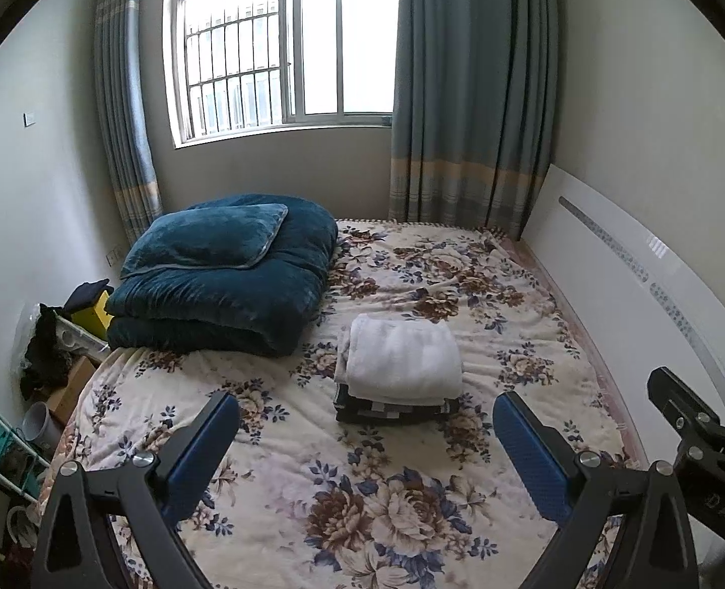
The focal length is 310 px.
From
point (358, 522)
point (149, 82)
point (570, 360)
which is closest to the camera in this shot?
point (358, 522)

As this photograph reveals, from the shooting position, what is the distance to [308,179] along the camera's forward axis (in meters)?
1.619

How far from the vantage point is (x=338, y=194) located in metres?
1.668

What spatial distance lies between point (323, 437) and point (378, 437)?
118mm

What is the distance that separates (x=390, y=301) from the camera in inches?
38.30

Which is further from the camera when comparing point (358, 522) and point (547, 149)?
point (547, 149)

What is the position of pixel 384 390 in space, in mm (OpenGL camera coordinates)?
(41, -175, -544)

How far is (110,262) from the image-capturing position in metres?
1.539

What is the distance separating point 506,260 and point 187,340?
1279mm

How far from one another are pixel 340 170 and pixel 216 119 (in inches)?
36.09

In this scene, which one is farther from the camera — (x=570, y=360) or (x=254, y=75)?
(x=254, y=75)

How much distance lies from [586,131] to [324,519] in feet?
5.349

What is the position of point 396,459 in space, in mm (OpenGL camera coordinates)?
(70, -337, -564)

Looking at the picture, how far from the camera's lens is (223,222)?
989mm

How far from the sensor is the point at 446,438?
604mm

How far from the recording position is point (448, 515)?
18.23 inches

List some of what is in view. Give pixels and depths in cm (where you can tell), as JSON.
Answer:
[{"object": "plush floral blanket", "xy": [362, 515], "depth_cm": 46.5}, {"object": "folded teal quilt", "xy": [221, 283]}]

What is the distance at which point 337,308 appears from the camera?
950 millimetres
